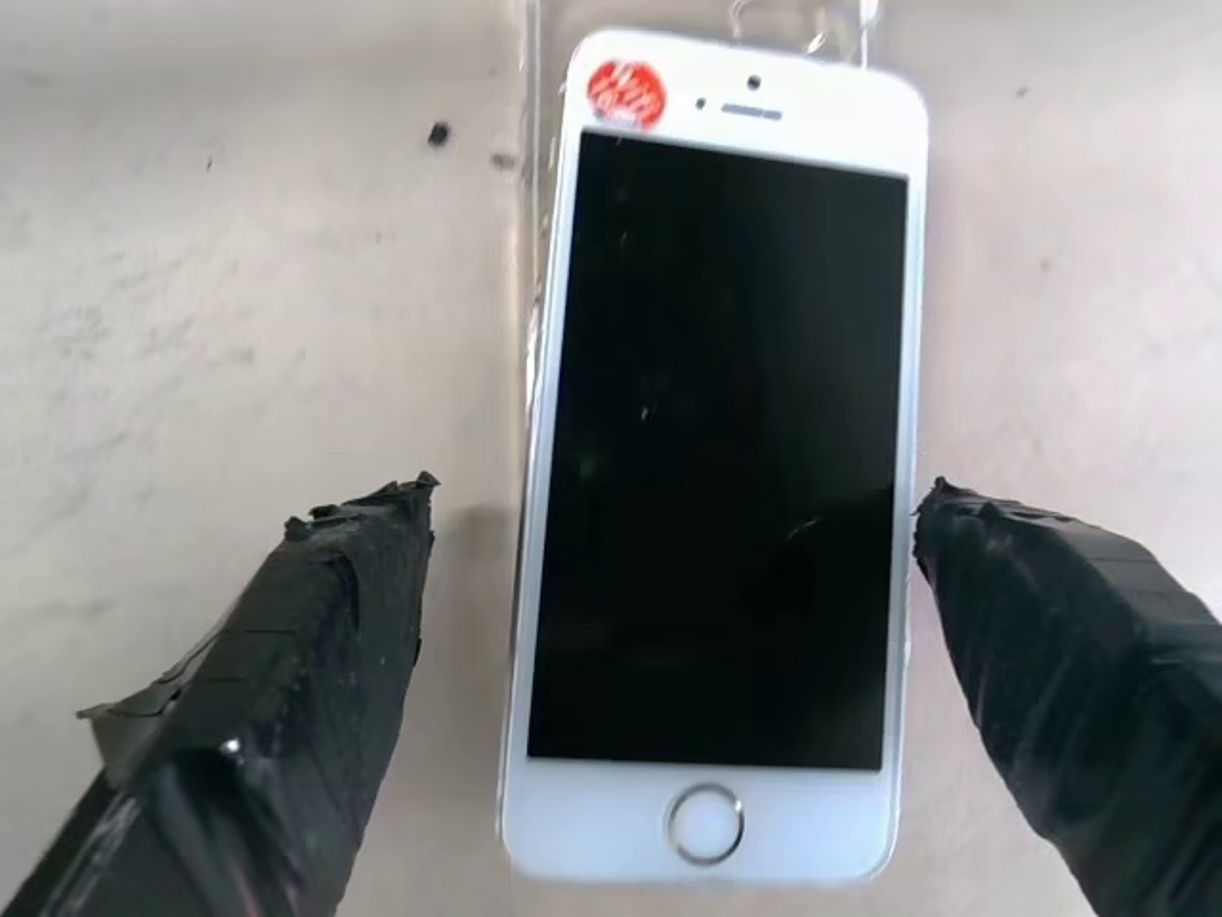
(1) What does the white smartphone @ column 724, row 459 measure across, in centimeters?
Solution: 5.5 centimeters.
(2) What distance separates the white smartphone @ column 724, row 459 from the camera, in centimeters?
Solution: 10.5 centimeters.
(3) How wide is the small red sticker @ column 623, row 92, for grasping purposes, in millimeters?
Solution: 11 millimeters.
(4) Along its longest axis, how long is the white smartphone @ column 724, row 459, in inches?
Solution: 4.6 inches.
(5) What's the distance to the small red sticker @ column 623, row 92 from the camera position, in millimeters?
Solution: 106 millimeters.
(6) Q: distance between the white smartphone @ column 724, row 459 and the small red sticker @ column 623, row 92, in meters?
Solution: 0.054 meters.
